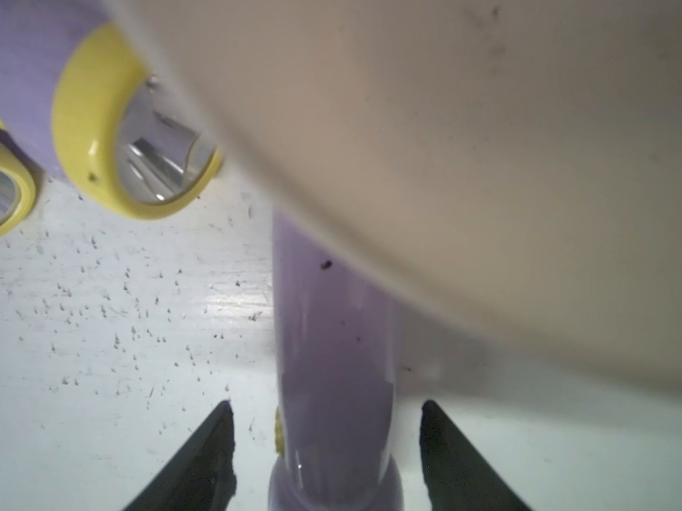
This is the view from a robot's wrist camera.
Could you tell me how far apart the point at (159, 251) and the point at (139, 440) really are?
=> 98 mm
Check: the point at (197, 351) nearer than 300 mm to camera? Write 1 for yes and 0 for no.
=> 1
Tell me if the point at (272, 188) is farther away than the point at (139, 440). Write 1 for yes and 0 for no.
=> 0
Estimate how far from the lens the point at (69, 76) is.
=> 51 mm
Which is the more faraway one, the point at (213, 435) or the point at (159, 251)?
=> the point at (159, 251)
